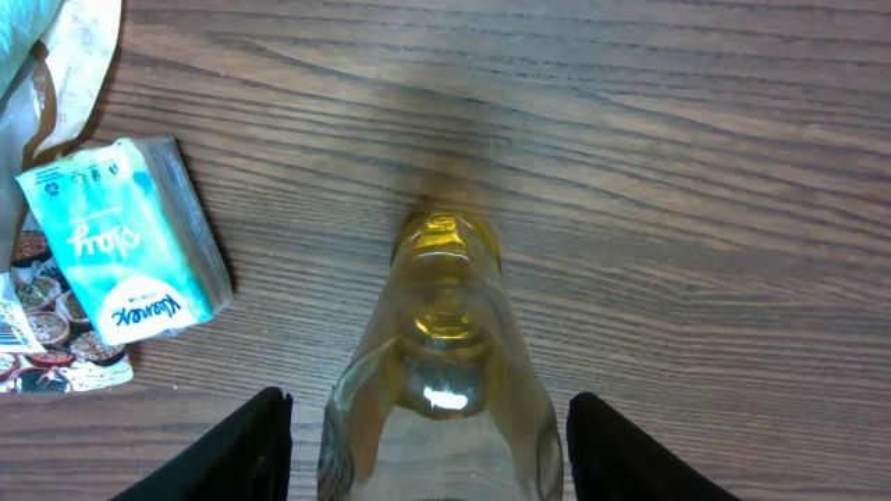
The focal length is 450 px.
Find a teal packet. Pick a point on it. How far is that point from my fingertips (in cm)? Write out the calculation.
Where the fingertips would meet: at (440, 414), depth ≈ 9.5 cm
Teal packet: at (113, 199), depth ≈ 16.6 cm
Ahead = object depth - fingertip depth = 16.6 - 9.5 = 7.1 cm
Right of the fingertips ≈ -12.2 cm
Down from the fingertips ≈ -5.3 cm
Straight-line distance = √(ahead² + right² + down²) = √(7.1² + (-12.2)² + (-5.3)²) = 15.1 cm
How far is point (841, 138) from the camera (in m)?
0.181
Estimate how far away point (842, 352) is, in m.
0.205
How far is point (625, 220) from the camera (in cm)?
19.1
